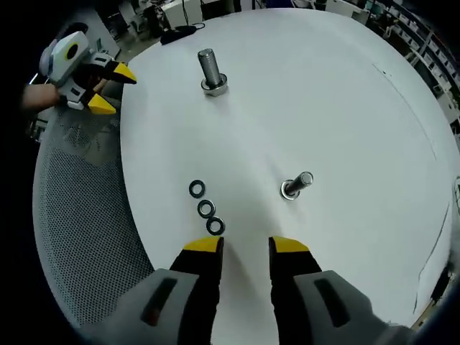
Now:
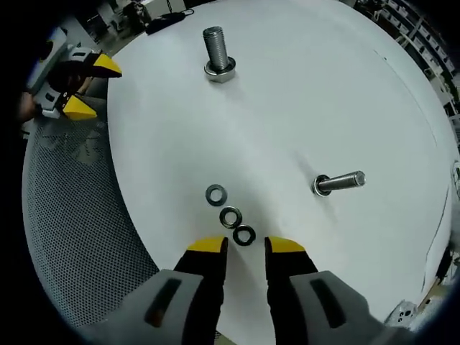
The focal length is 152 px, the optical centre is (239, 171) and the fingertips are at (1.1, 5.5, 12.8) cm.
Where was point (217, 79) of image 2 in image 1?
[211, 93]
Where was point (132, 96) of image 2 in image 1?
[143, 101]
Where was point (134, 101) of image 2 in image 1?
[145, 106]
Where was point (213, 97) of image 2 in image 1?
[208, 108]
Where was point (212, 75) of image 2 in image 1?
[207, 90]
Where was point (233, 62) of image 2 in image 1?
[225, 79]
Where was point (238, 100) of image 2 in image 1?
[227, 112]
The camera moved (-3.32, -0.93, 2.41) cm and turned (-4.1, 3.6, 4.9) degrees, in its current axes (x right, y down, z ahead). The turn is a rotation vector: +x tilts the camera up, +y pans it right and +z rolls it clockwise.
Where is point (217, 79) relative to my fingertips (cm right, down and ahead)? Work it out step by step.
Same point in image 1: (211, 93)
Lens distortion: large, but it has little effect on this depth
Corrected for the turn = (211, 93) rotated by (4.1, -3.6, -4.9) degrees = (192, 81)
Parallax in x = 192 - 217 = -25 px
Pixels from centre = 192 - 239 = -47 px
Depth = (focal length * move right - pixels from centre * move ahead) / parallax = (152 * (-3.32) - (-47) * 2.41) / (-25) = (-504.64 - (-113.27)) / (-25) = -391.37 / (-25) = 15.7 cm
Right of the camera: about -2.7 cm
Down from the camera: about -11.0 cm
Offset = (right, down, depth) - fingertips = (-2.7, -11.0, 15.7) - (1.1, 5.5, 12.8) = (-3.8, -16.5, 2.9) cm
If I closed now, would that point be between the fingertips? no
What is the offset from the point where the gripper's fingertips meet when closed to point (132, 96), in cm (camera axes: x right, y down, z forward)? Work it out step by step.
Same point in image 1: (143, 101)
Lens distortion: large, but it has little effect on this depth
Corrected for the turn = (143, 101) rotated by (4.1, -3.6, -4.9) degrees = (119, 93)
Parallax in x = 119 - 132 = -13 px
Pixels from centre = 119 - 239 = -120 px
Depth = (focal length * move right - pixels from centre * move ahead) / parallax = (152 * (-3.32) - (-120) * 2.41) / (-13) = (-504.64 - (-289.2)) / (-13) = -215.44 / (-13) = 16.6 cm
Right of the camera: about -16.2 cm
Down from the camera: about -11.3 cm
Offset = (right, down, depth) - fingertips = (-16.2, -11.3, 16.6) - (1.1, 5.5, 12.8) = (-17.3, -16.8, 3.8) cm
If I closed now, would that point be between the fingertips? no
